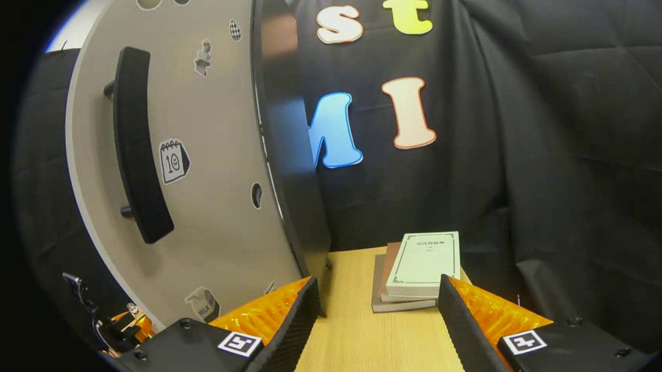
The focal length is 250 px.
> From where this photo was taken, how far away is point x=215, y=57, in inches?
~10.0 inches.
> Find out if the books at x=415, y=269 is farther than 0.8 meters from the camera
Nope.
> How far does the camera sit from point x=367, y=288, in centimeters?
~61.1 centimeters.
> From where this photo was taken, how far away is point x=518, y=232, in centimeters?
~57.0 centimeters.
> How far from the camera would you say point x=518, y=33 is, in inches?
~16.8 inches.
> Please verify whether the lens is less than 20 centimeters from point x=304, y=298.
Yep.
